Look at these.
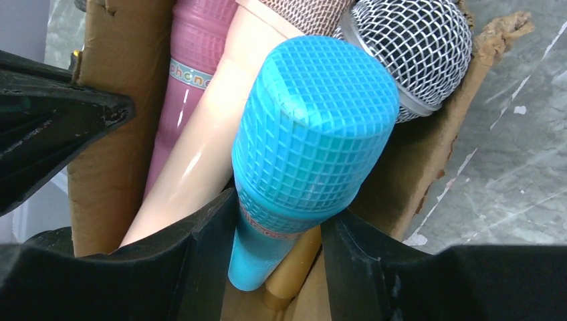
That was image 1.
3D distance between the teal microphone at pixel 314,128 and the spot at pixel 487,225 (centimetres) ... 22.5
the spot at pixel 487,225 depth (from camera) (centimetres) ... 22.7
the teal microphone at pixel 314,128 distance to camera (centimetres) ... 7.1
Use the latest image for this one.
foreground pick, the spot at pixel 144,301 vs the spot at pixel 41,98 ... spot at pixel 144,301
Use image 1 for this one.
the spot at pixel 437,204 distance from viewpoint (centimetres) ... 23.8
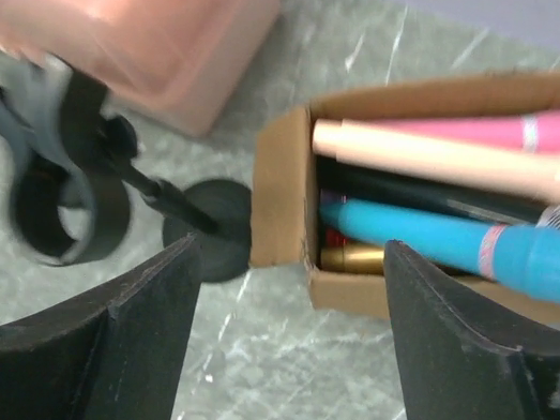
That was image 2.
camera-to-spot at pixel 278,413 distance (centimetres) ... 43.6
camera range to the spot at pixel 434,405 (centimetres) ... 9.1
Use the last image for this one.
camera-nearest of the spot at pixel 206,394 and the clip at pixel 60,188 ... clip at pixel 60,188
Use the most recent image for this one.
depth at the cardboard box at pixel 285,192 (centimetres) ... 35.4
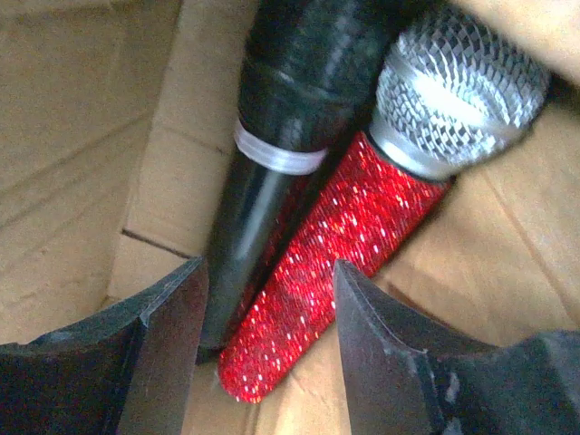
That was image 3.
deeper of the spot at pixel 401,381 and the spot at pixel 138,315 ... spot at pixel 138,315
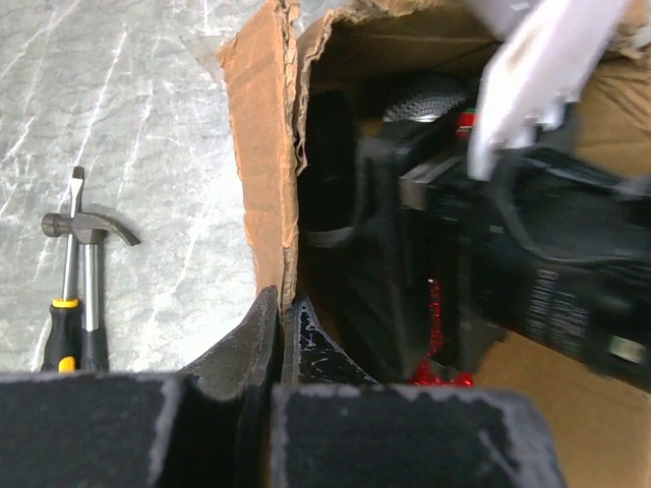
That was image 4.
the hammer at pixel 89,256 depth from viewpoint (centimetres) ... 31.4
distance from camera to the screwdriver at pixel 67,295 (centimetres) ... 31.8
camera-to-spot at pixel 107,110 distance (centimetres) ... 31.3
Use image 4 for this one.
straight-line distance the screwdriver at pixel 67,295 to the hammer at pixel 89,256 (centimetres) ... 3.6
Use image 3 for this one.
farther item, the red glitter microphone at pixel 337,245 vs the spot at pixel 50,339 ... red glitter microphone at pixel 337,245
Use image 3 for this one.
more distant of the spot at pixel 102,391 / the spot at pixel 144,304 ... spot at pixel 144,304
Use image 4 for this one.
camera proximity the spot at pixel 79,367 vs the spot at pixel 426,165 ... spot at pixel 426,165
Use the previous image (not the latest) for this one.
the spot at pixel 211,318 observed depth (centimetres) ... 19.4
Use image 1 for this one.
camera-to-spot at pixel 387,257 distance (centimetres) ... 6.5
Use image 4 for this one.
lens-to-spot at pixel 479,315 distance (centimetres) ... 14.6
